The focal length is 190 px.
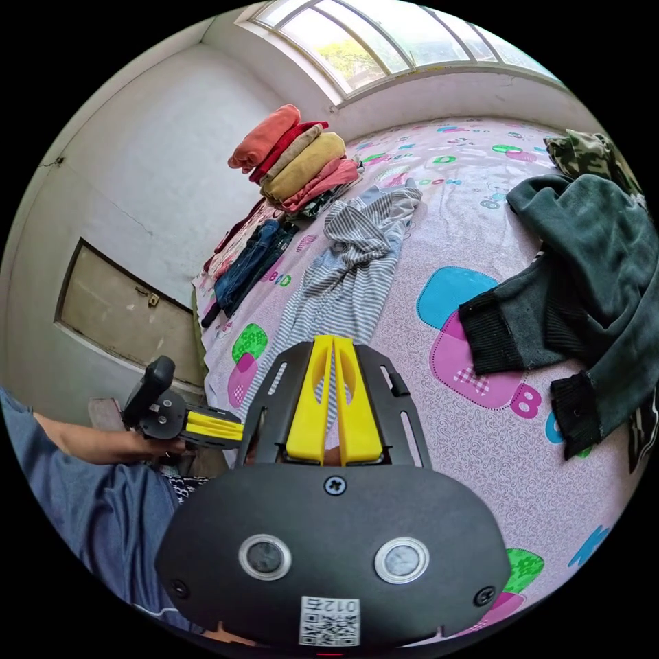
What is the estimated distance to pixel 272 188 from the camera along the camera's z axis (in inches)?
24.66

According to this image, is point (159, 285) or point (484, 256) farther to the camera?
point (159, 285)

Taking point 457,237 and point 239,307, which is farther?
point 239,307

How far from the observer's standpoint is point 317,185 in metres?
0.640

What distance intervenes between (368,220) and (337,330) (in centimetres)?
29.0

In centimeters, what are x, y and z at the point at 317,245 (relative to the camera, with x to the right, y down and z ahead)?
(-4.2, -28.2, 57.0)

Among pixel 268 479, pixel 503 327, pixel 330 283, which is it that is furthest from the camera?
pixel 330 283

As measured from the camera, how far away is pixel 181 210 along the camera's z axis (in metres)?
1.259

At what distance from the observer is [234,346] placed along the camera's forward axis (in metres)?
0.566

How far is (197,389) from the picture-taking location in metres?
2.059

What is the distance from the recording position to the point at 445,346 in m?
0.259

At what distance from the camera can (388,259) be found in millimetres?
369

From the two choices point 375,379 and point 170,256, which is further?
point 170,256

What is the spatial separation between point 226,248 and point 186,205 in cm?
71.0

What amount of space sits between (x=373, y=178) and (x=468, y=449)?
93.1 cm

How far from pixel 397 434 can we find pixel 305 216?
894 millimetres

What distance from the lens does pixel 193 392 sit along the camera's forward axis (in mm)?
2001

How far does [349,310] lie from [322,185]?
1.999 ft

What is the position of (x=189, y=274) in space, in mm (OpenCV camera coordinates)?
(-1423, -606, 1581)

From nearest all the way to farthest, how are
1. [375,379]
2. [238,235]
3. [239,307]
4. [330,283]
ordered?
1. [375,379]
2. [330,283]
3. [239,307]
4. [238,235]

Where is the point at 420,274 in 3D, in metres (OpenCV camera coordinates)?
(0.171, -0.115, 0.336)

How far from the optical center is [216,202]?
1440 millimetres

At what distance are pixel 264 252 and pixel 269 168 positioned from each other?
0.356 m
